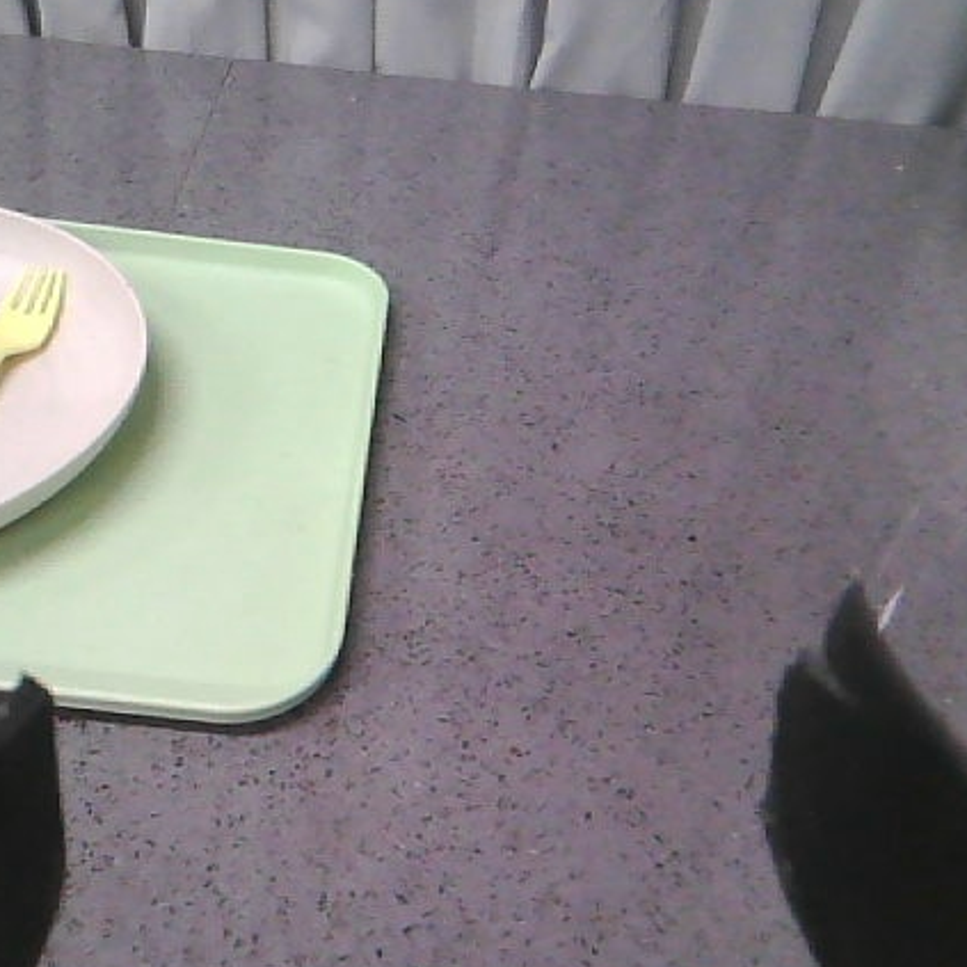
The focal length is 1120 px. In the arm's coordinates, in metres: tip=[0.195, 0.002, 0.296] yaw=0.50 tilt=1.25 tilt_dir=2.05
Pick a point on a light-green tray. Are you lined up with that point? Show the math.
Light-green tray: pixel (177, 586)
Spot straight below the gripper: below the image
Error right in the image ~ -0.065 m
Error up in the image ~ 0.195 m
Image right, in the arm's axes = (cos(yaw), sin(yaw)) = (cos(0.50), sin(0.50)) = (0.878, 0.479)
Image up, in the arm's axes = (-sin(yaw), cos(yaw)) = (-0.479, 0.878)
Move = error right * image right + error up * image up = -0.065 * (0.878, 0.479) + 0.195 * (-0.479, 0.878) = (-0.150, 0.140) m
Goal = tip + move = (0.195, 0.002) + (-0.150, 0.140) = (0.045, 0.142) m
Length of the move = sqrt((-0.150)**2 + 0.140**2) = 0.205 m
Lined up (within 0.02 m)? 0.205 >= 0.02, so no
